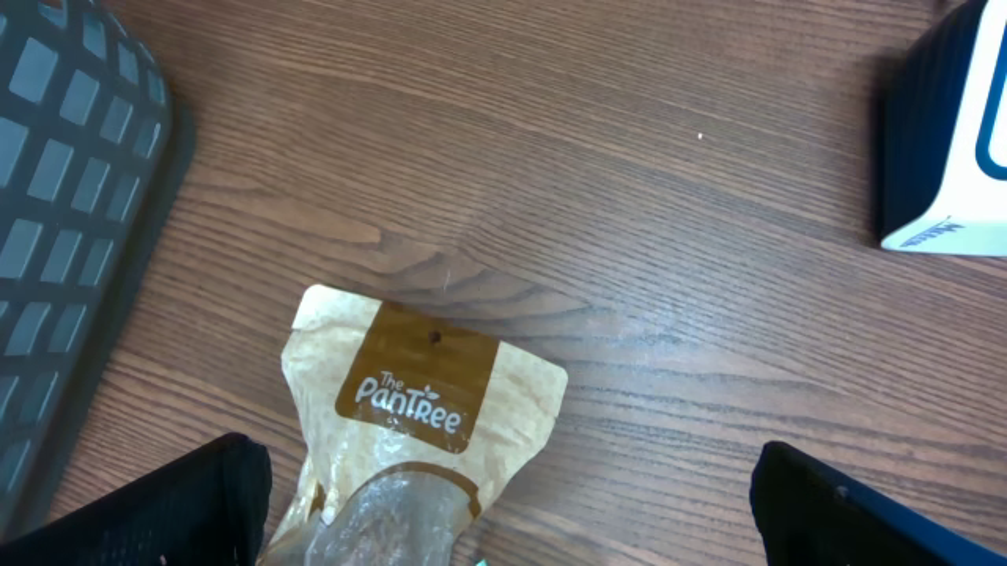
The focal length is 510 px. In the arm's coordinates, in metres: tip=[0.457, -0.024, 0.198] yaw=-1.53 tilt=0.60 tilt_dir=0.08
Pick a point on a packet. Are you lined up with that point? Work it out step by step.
Packet: at (428, 401)
Spot straight below the gripper: (512, 396)
Error right in the picture ≈ -0.041 m
Error up in the picture ≈ -0.001 m
Picture right, in the arm's axes = (cos(yaw), sin(yaw)) = (cos(-1.53), sin(-1.53)) = (0.041, -0.999)
Picture up, in the arm's axes = (-sin(yaw), cos(yaw)) = (0.999, 0.041)
Move = error right × picture right + error up × picture up = -0.041 × (0.041, -0.999) + (-0.001) × (0.999, 0.041) = (-0.003, 0.041) m
Target = tip + move = (0.457, -0.024) + (-0.003, 0.041) = (0.454, 0.017) m
Length of the move = √((-0.003)² + 0.041²) = 0.041 m
Lined up (within 0.02 m)? 0.041 ≥ 0.02, so no
